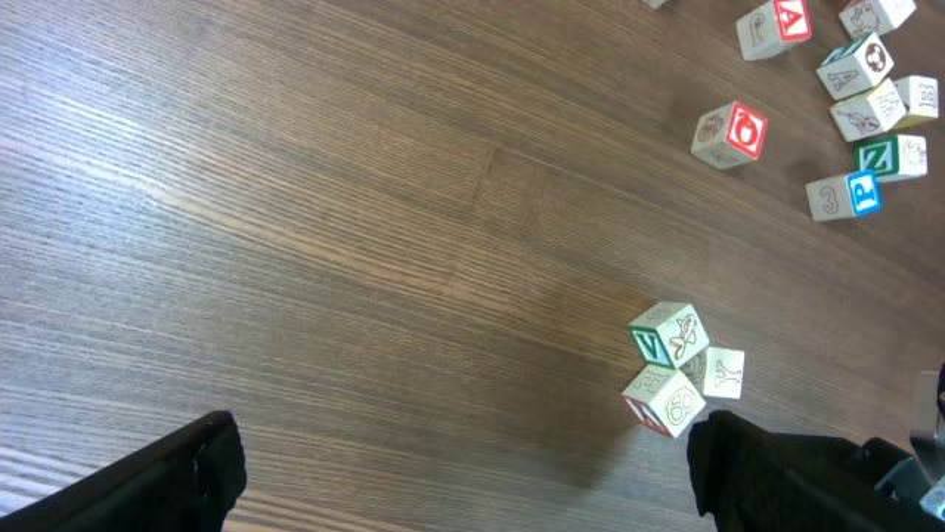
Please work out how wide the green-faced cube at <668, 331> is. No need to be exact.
41 mm
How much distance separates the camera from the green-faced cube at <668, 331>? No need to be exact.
283 mm
